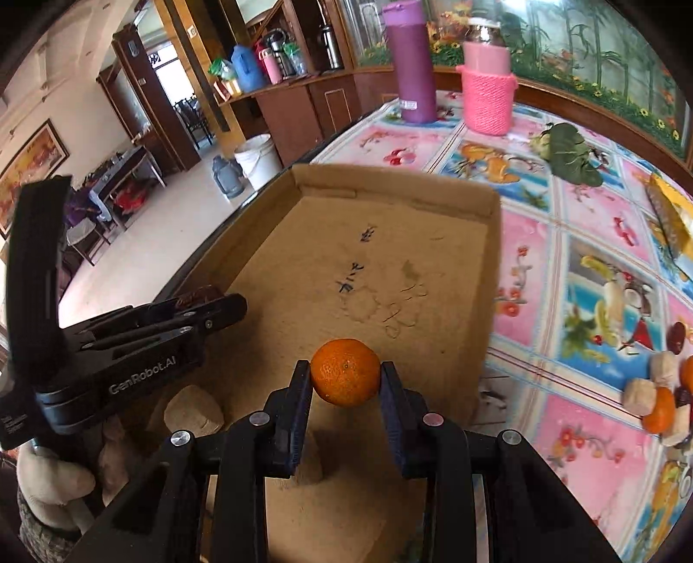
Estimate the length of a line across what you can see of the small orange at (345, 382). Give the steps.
Physical size ≈ 3.2 cm
Opposite edges: (345, 338), (345, 407)
Size in the image = 407 - 338 = 69 px
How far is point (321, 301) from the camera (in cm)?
18.7
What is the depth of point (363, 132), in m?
0.344
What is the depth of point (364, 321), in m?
0.170
